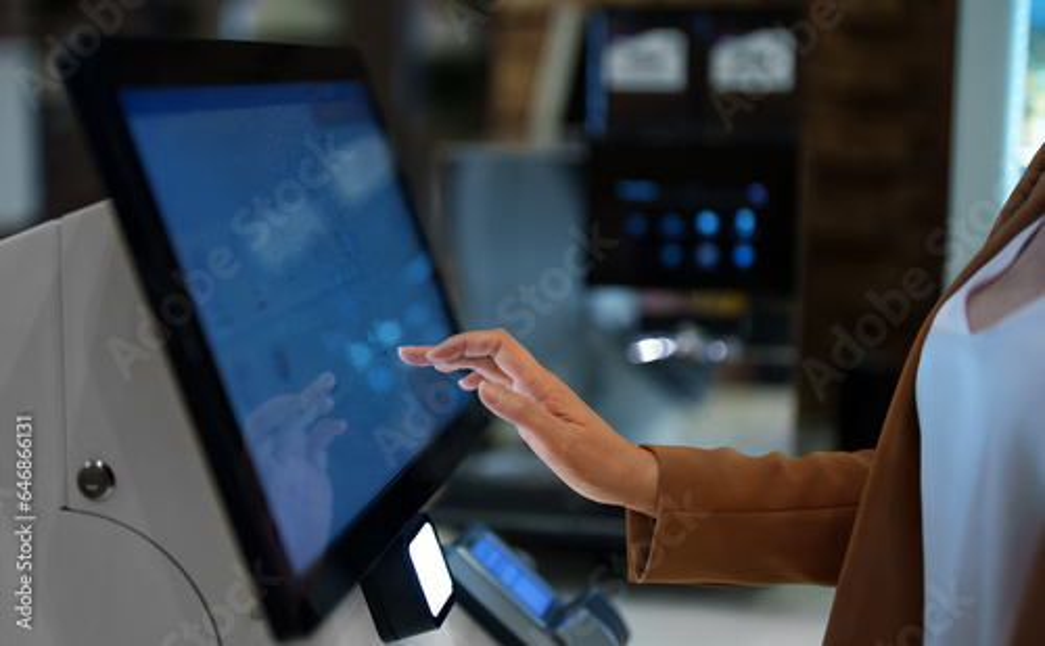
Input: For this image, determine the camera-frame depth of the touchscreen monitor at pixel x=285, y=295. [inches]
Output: 42.3
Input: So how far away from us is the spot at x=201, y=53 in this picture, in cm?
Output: 105.4
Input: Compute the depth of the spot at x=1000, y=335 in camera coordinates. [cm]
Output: 117.2
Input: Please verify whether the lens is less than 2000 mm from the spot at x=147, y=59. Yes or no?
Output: yes
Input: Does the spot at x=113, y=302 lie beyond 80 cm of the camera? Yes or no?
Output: yes
